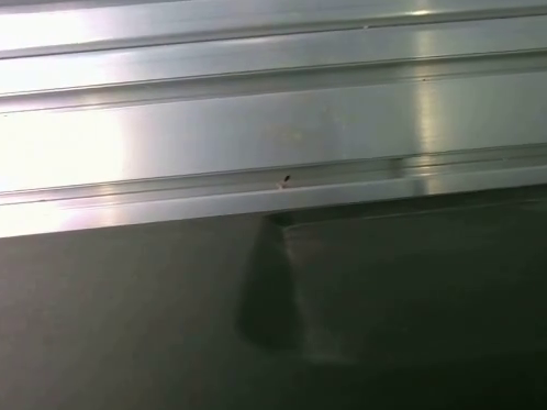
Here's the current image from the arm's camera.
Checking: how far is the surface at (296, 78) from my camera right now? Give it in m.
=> 0.196 m.
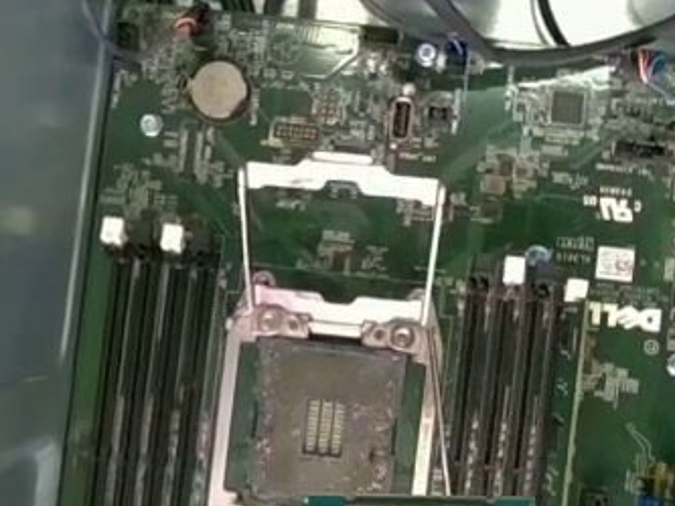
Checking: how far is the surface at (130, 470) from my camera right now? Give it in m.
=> 0.283 m.
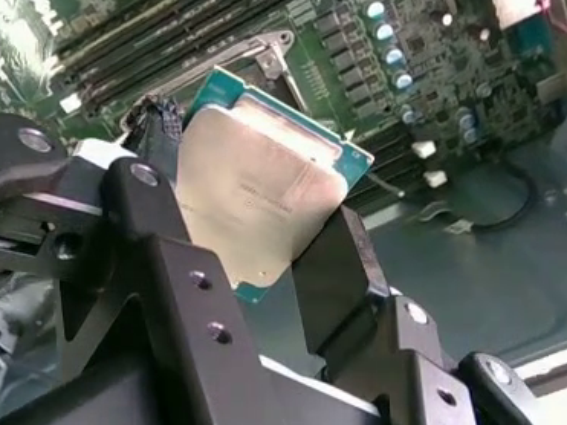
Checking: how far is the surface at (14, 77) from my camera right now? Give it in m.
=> 0.305 m.
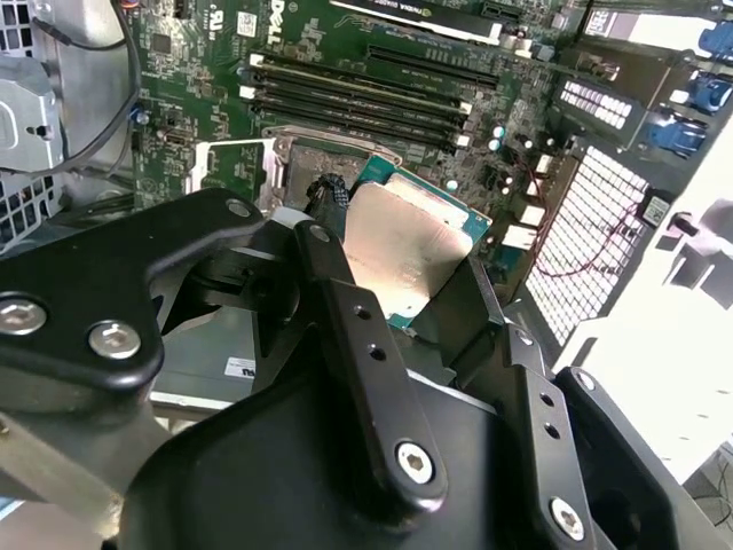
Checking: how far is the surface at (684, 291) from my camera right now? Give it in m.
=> 0.428 m.
